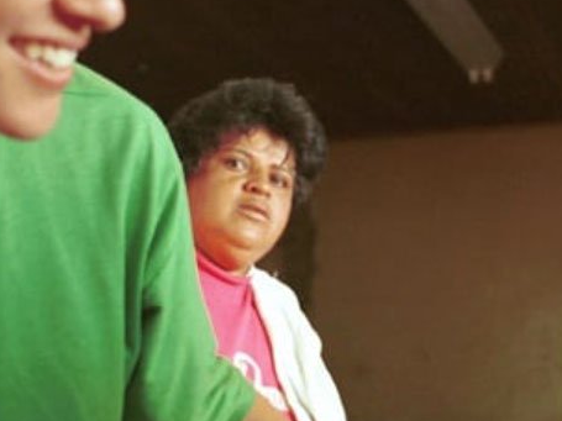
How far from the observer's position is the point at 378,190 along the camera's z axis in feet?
3.73

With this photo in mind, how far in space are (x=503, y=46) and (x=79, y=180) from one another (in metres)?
0.37

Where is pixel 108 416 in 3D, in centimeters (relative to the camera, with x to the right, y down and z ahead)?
(-12, 14, 99)

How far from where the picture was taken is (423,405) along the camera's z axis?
110cm

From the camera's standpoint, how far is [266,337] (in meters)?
1.12

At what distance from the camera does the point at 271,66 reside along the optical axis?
3.89ft

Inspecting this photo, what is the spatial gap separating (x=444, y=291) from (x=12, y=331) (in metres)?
0.35

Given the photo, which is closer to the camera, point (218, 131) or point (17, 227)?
point (17, 227)

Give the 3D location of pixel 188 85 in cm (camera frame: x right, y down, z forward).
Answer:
(-8, -10, 118)

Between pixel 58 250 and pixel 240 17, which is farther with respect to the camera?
pixel 240 17

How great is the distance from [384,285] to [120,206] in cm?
25

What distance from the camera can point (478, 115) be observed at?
113cm

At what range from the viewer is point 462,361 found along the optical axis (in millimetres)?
1098

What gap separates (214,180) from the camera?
1125 mm

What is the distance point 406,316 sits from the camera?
1113mm

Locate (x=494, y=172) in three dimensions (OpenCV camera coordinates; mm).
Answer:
(173, -32, 1119)

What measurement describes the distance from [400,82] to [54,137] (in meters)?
0.31

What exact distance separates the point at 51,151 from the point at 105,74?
147 mm

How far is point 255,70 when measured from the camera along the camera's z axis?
3.89 feet

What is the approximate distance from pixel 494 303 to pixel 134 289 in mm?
290

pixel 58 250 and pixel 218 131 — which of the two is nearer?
pixel 58 250
